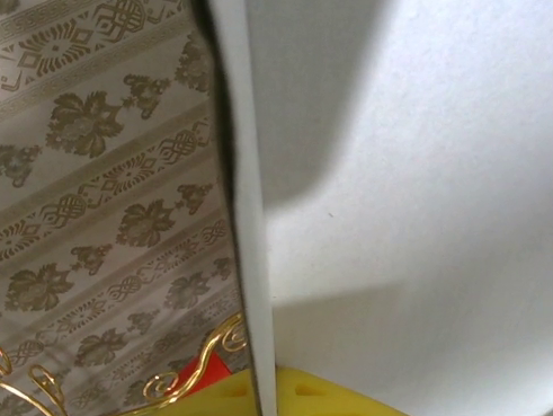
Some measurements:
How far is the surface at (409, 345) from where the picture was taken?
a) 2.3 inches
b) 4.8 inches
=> b)
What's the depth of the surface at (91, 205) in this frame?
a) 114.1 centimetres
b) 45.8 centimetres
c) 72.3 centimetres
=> b)
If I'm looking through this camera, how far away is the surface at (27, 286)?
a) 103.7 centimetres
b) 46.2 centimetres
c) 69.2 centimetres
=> b)
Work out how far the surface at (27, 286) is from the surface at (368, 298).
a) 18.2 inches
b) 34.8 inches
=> a)
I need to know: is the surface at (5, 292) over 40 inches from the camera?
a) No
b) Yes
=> a)
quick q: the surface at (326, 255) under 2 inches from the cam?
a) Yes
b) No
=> b)
